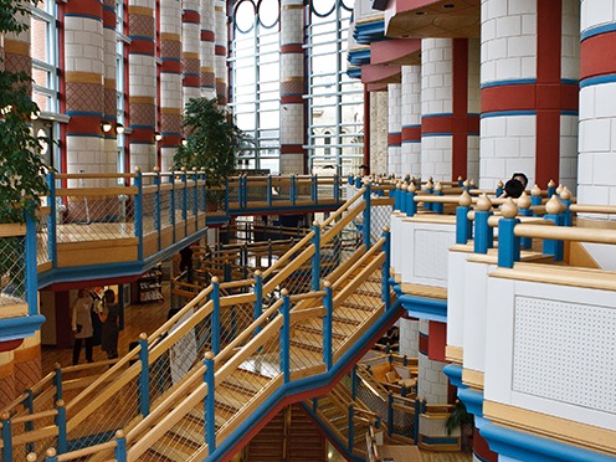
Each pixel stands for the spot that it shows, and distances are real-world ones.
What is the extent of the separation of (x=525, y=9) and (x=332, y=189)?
15978 millimetres

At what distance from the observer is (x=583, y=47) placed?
6.10m

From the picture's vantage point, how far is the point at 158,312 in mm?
19225

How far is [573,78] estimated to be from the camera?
29.0 ft

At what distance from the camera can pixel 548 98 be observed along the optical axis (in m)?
8.73

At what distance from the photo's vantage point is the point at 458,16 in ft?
36.9

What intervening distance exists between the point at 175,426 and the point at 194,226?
5951mm

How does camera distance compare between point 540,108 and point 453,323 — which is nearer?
point 453,323

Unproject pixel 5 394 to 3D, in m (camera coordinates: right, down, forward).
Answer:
(-4.63, 2.50, 10.76)

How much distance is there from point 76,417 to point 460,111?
920 cm

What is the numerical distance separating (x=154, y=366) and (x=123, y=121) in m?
13.9

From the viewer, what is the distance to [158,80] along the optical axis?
82.3 feet

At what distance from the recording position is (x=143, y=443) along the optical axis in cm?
629

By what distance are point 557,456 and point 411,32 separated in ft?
32.7

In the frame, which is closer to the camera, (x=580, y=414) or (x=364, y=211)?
(x=580, y=414)

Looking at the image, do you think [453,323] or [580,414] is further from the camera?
[453,323]

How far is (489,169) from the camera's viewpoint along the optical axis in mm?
9204

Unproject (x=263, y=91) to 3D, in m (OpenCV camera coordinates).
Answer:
(-2.23, -7.03, 35.78)

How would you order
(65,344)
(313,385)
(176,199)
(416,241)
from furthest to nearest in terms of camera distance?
(65,344) > (176,199) > (313,385) > (416,241)

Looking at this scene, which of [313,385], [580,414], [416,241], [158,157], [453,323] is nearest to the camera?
[580,414]

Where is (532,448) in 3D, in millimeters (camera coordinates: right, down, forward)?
(1122, 1093, 3629)

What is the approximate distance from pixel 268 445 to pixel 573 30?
28.9 feet

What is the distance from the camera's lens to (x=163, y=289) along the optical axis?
72.4 ft
